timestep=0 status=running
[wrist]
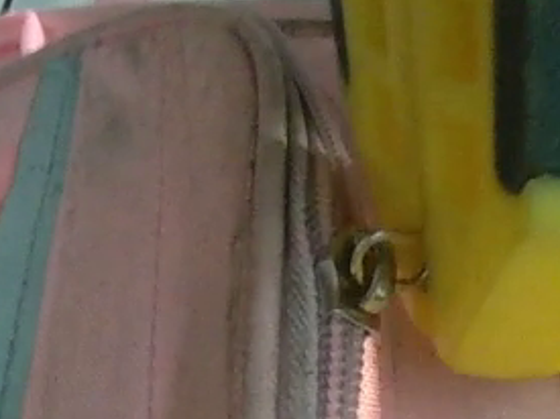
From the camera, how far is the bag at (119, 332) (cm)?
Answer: 12.9 cm from the camera.
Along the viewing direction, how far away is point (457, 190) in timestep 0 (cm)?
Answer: Around 8.5 cm.
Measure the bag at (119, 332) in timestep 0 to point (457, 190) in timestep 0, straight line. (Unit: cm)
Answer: Around 6.6 cm.
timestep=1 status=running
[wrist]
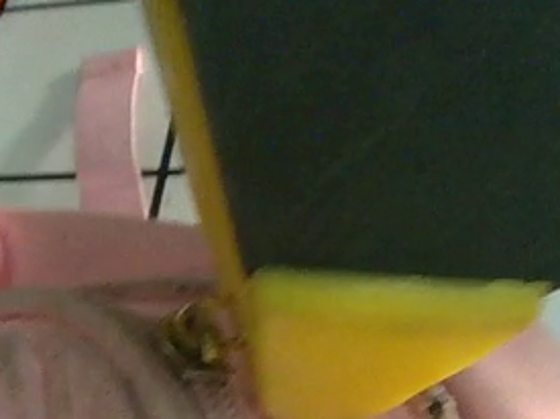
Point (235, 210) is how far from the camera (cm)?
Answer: 7.6 cm from the camera.
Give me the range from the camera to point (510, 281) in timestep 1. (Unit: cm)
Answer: I'd estimate 8.6 cm.
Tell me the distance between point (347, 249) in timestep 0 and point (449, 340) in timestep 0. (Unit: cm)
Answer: That's roughly 1.6 cm.
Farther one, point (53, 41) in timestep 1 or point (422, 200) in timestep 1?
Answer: Point (53, 41) in timestep 1 is further.
